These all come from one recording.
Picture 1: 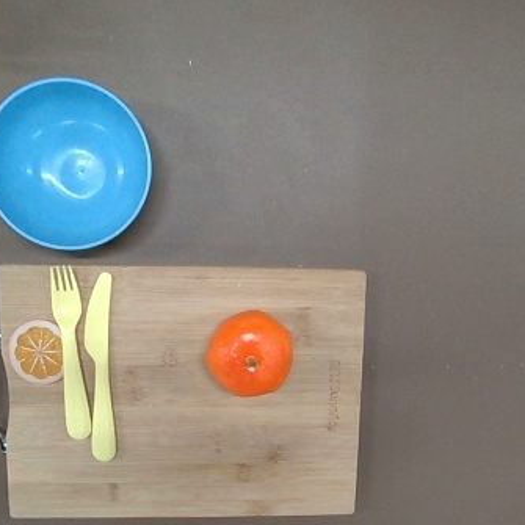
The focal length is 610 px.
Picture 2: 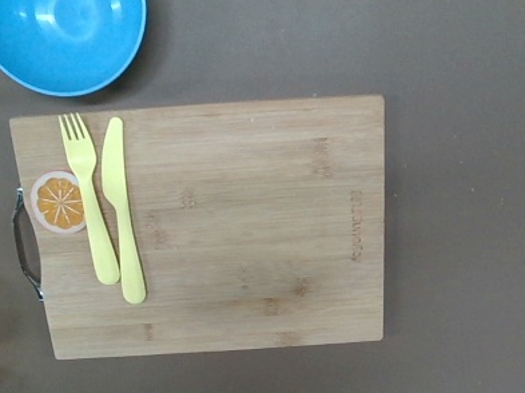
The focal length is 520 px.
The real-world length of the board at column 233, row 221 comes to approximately 13.7 in.
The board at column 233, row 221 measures 9.2 in across.
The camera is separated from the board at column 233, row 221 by 18.8 in.
